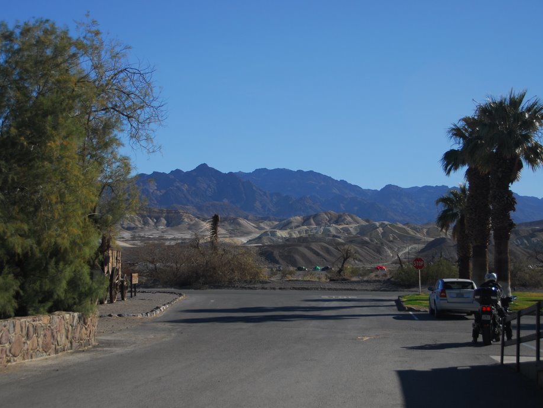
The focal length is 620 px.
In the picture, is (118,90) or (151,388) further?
(118,90)

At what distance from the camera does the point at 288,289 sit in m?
46.0

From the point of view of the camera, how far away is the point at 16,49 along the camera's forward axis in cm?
1340

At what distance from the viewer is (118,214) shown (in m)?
18.0

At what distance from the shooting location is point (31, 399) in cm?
896

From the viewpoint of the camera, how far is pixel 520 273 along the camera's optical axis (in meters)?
46.7

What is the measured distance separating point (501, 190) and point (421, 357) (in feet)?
55.3

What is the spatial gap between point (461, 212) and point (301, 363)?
26.7 m

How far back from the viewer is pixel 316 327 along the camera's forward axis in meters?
20.1

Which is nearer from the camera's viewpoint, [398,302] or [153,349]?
[153,349]

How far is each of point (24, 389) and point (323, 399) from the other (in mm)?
4686

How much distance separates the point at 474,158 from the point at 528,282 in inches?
844

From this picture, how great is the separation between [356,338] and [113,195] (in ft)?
26.9

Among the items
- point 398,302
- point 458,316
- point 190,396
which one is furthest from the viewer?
point 398,302

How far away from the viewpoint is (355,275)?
191 feet

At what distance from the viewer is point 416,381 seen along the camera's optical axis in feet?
33.2

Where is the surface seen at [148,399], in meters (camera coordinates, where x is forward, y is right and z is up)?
(8.76, -1.72, -2.75)

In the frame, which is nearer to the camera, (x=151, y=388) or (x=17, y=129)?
(x=151, y=388)

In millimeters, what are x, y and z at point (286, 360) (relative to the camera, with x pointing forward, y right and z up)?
(12522, 311, -3148)

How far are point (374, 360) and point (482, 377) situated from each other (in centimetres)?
251

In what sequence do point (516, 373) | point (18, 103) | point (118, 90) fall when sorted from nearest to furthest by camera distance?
point (516, 373) → point (18, 103) → point (118, 90)

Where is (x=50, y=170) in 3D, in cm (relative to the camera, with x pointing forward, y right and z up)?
(1256, -446, 67)

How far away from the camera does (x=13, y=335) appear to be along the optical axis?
12.1m
